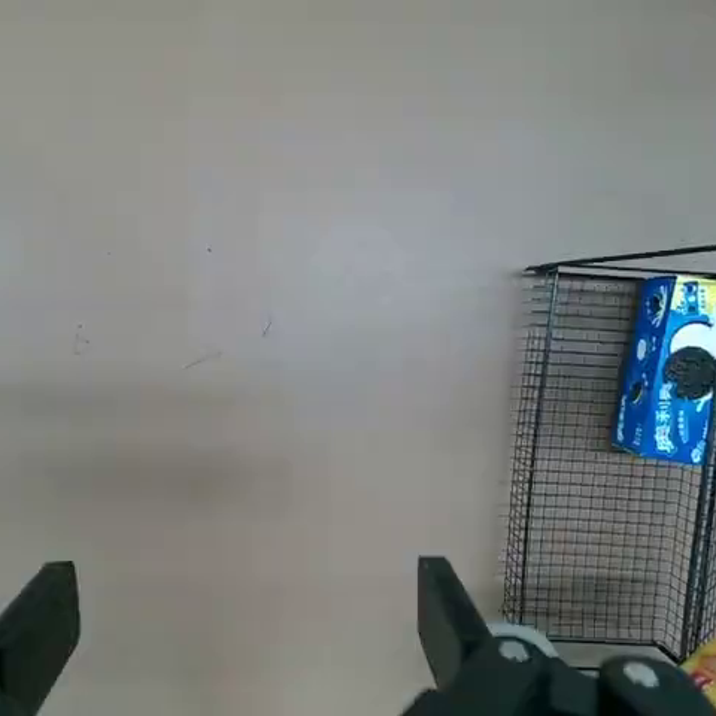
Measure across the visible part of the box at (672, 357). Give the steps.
True span ≈ 17.1 cm
Edge pixels: (657, 457), (685, 276)
Apparent span = sqrt((685 - 657)^2 + (457 - 276)^2) = 183 px
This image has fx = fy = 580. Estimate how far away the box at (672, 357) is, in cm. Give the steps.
Depth = focal length * true span / apparent span = 580 * 17.1 / 183 = 54.2 cm
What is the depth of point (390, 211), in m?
0.586
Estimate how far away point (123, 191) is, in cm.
58.4
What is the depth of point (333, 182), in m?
0.583
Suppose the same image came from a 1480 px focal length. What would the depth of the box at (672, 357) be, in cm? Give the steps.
Depth = focal length * true span / apparent span = 1480 * 17.1 / 183 = 138.3 cm
